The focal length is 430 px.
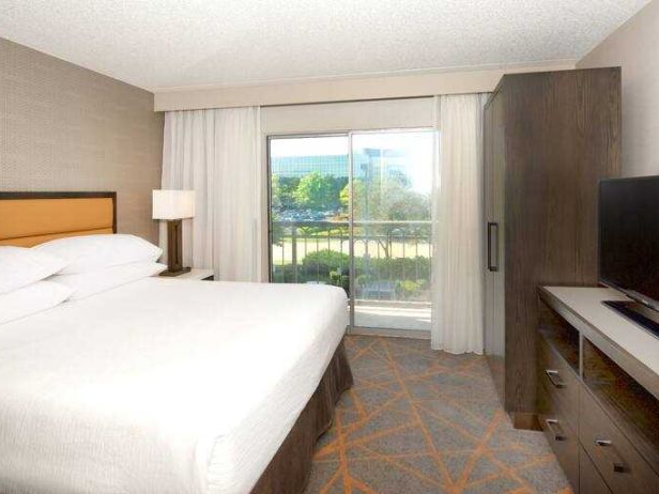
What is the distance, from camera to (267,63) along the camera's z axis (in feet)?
11.6

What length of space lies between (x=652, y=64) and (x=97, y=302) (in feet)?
11.6

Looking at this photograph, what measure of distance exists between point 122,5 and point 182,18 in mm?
332

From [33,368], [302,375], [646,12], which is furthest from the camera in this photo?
[646,12]

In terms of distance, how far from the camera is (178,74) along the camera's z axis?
3.82 m

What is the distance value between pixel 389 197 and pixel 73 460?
361 cm

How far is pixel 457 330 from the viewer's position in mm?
3922

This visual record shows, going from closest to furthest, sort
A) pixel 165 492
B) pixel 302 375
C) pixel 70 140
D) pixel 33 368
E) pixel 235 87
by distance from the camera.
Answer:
pixel 165 492 < pixel 33 368 < pixel 302 375 < pixel 70 140 < pixel 235 87

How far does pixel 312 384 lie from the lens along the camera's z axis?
208 centimetres

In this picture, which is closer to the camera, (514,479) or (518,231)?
(514,479)

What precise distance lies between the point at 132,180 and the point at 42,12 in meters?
1.75

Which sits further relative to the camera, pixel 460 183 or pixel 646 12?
pixel 460 183

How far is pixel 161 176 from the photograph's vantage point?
4.57 m

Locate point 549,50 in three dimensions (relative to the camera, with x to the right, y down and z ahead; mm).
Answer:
(1668, -1488, 3243)

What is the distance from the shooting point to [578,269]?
8.20 feet

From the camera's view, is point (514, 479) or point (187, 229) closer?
point (514, 479)

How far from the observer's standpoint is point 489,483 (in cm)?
205

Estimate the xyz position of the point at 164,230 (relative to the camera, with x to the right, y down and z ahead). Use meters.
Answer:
(-1.72, -0.17, 4.52)

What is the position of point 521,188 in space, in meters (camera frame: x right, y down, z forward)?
(1.13, -0.34, 2.52)

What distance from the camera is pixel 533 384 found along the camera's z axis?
259 cm

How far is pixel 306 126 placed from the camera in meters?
4.29

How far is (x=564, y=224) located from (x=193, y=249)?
349 centimetres

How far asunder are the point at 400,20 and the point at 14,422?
2768mm
